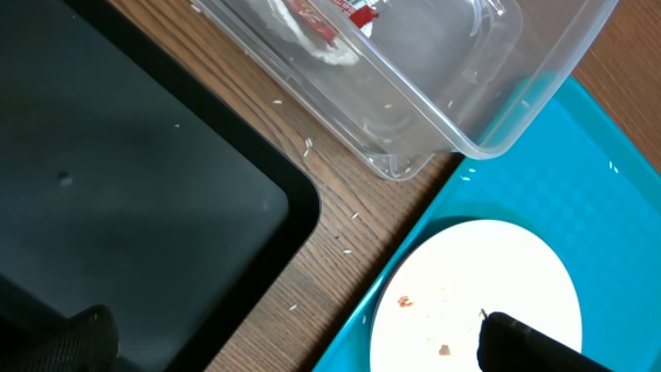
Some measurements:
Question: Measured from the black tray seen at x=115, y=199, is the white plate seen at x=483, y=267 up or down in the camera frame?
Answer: down

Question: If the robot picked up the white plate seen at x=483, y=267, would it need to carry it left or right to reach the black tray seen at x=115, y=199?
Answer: left

